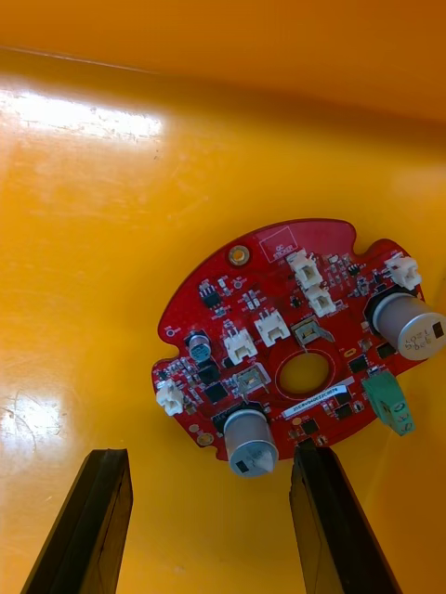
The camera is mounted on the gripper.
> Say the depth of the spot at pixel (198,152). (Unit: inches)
~4.3in.
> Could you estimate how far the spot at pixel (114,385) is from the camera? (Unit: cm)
~13.0cm.
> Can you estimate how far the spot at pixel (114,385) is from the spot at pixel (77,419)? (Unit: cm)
~2.0cm.
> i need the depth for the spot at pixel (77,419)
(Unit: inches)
~5.3in.
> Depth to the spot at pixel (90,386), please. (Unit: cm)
~13.0cm.
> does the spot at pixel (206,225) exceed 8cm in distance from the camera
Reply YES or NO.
YES.
